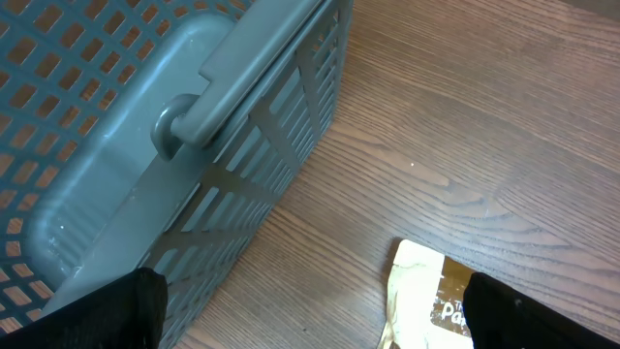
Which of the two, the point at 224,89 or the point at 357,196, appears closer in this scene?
the point at 224,89

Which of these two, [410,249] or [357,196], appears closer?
[410,249]

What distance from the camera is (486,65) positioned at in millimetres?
367

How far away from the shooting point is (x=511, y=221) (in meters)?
0.330

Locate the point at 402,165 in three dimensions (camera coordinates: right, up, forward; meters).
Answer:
(0.104, 0.011, 0.356)

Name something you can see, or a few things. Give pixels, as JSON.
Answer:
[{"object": "grey plastic basket", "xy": [145, 145]}]

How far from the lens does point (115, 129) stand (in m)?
0.382

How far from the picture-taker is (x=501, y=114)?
13.91 inches

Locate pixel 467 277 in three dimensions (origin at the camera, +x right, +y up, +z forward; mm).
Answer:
(149, -97, 297)

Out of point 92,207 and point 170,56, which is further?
point 170,56

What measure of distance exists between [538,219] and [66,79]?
501 millimetres

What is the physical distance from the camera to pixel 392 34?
15.33 inches

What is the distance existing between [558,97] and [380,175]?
218mm

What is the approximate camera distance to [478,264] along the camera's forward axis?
326 millimetres

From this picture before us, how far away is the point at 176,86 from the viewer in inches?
15.28

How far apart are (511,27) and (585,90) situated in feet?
0.355

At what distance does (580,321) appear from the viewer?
11.97 inches

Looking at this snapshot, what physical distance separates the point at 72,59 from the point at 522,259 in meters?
0.495
